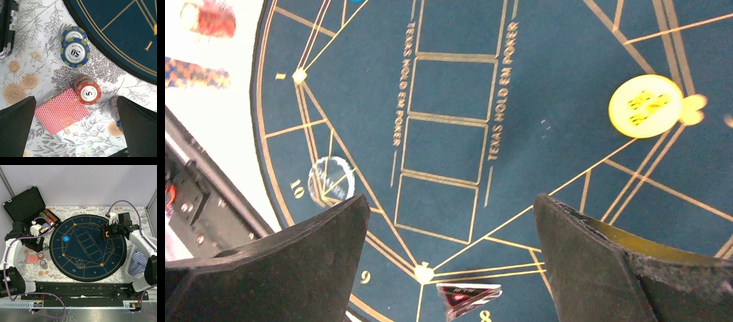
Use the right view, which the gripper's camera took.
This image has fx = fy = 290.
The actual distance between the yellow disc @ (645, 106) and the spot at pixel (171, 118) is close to 66 cm.
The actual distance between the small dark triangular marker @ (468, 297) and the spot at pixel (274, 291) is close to 23 cm.
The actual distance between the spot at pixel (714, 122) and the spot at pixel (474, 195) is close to 21 cm.
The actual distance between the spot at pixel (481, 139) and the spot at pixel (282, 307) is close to 24 cm.
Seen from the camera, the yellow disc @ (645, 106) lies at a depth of 24 cm.
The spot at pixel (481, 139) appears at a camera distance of 29 cm.
